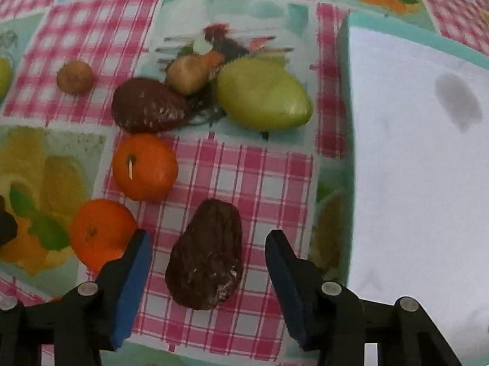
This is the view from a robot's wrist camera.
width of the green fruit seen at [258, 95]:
45 mm
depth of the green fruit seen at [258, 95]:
125 mm
